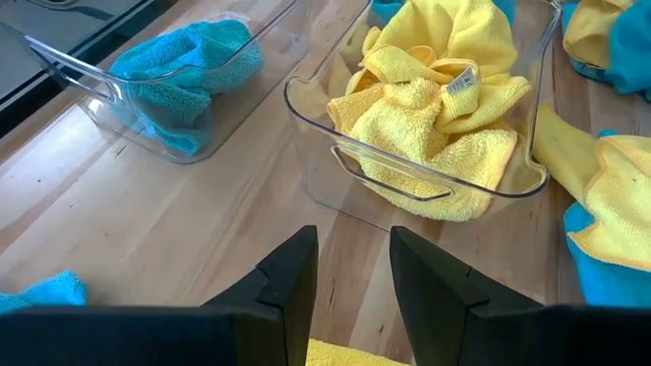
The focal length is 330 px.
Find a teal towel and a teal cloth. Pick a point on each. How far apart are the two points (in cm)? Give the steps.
Teal towel: pixel (186, 54), depth ≈ 27.9 cm
Teal cloth: pixel (615, 285), depth ≈ 21.9 cm
Difference in the image plane ≈ 36.1 cm
Depth difference = 27.9 - 21.9 = 6.0 cm
Total distance = sqrt(difference in the image plane^2 + depth difference^2) = sqrt(36.1^2 + 6.0^2) = 36.6 cm
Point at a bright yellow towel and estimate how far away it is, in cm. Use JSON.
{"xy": [327, 351], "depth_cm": 18.7}
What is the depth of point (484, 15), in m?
0.299
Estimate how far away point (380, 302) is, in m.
0.240
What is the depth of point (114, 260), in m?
0.246
